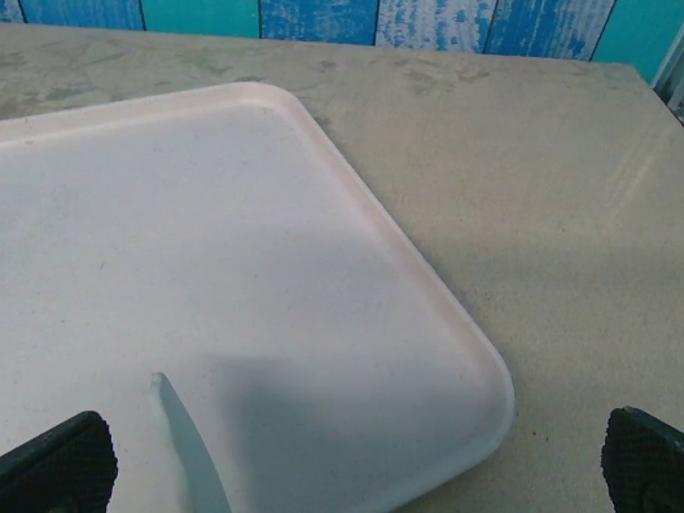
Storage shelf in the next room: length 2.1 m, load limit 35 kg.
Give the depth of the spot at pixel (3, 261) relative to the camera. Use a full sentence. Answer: From the lens, the spot at pixel (3, 261) is about 0.230 m away.
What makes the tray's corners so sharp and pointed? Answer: They aren't sharp; the tray's corners are rounded
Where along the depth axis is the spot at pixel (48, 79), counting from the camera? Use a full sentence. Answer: Seen from the camera, the spot at pixel (48, 79) lies at a depth of 0.345 m.
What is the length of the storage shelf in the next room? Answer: 2.1 m
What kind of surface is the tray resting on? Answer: It rests on a flat, beige-grey tabletop with some worn marks.
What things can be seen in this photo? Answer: A tray, a table, painted boards and dark gripper tips
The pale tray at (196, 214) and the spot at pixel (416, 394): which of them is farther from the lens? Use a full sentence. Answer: Of the pale tray at (196, 214) and the spot at pixel (416, 394), the one sitting further away is the pale tray at (196, 214).
